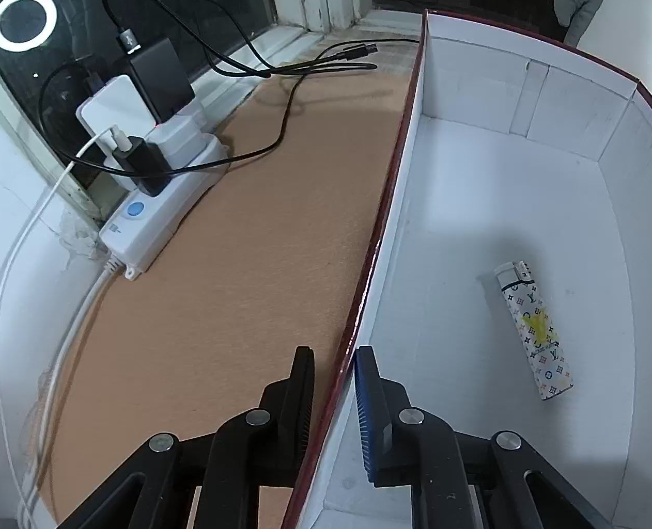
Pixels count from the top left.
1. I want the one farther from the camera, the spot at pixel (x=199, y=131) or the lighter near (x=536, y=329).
spot at pixel (x=199, y=131)
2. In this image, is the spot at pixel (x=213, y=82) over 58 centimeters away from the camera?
No
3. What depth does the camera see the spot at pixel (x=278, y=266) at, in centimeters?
19.4
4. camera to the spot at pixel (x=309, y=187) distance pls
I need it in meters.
0.223
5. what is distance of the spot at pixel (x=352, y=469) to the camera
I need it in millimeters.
131
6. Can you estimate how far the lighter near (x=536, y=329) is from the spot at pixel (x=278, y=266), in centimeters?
15.6
